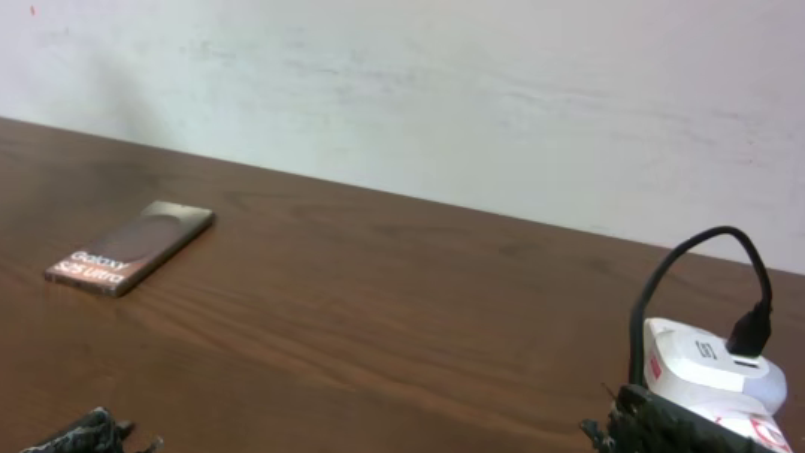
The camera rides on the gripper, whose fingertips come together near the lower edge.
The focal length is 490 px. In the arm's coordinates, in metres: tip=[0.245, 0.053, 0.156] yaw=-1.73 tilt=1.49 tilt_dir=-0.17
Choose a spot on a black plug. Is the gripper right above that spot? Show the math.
Black plug: at (751, 328)
Going straight down, the gripper lands: below the image
Gap right in the image ≈ 0.250 m
Gap up in the image ≈ 0.172 m
Image right, in the arm's axes = (cos(yaw), sin(yaw)) = (cos(-1.73), sin(-1.73)) = (-0.159, -0.987)
Image up, in the arm's axes = (-sin(yaw), cos(yaw)) = (0.987, -0.159)
Move = gap right · image right + gap up · image up = 0.250 · (-0.159, -0.987) + 0.172 · (0.987, -0.159) = (0.130, -0.274) m
Goal = tip + move = (0.245, 0.053) + (0.130, -0.274) = (0.375, -0.221) m
Distance to move = √(0.130² + (-0.274)²) = 0.303 m
Lined up (within 0.02 m)? 0.303 ≥ 0.02, so no
